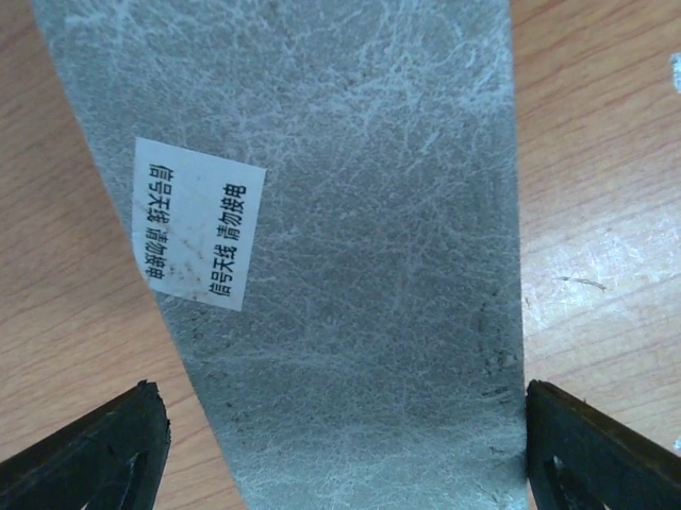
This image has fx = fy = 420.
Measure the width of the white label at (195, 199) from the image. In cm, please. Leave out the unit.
2.1
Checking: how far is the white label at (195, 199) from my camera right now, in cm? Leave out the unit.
6.7
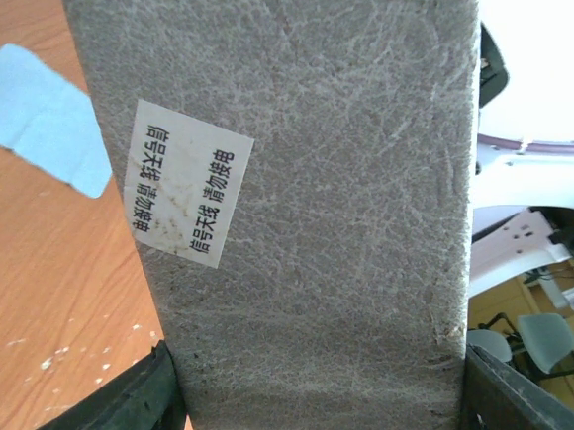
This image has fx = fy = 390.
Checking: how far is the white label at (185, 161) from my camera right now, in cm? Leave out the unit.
6.8
